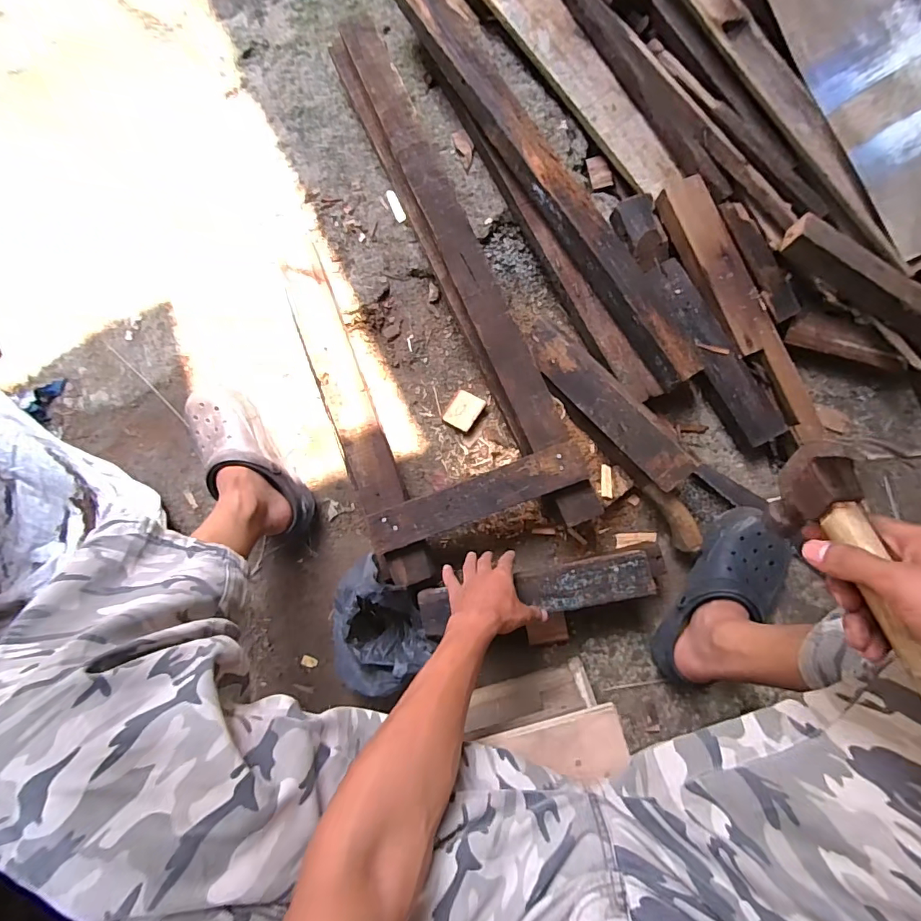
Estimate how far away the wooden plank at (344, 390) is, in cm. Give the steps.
Opposite edges: (302, 269), (387, 510)
Real span ≈ 38.2 cm
Span in pixels = sqrt((387 - 302)^2 + (510 - 269)^2) = 256 px
Focal length ≈ 480 px
Depth = focal length * real span / span in pixels = 480 * 38.2 / 256 = 71.6 cm
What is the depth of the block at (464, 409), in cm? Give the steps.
Opposite edges: (474, 395), (454, 428)
Real span ≈ 6.4 cm
Span in pixels = sqrt((474 - 454)^2 + (428 - 395)^2) = 39 px
Depth = focal length * real span / span in pixels = 480 * 6.4 / 39 = 78.8 cm
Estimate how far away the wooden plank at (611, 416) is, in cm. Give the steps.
Opposite edges: (530, 332), (687, 479)
Real span ≈ 32.2 cm
Span in pixels = sqrt((687 - 530)^2 + (479 - 332)^2) = 215 px
Depth = focal length * real span / span in pixels = 480 * 32.2 / 215 = 71.9 cm
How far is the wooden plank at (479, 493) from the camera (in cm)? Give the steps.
Opposite edges: (370, 539), (584, 459)
Real span ≈ 32.0 cm
Span in pixels = sqrt((584 - 370)^2 + (539 - 459)^2) = 228 px
Depth = focal length * real span / span in pixels = 480 * 32.0 / 228 = 67.4 cm
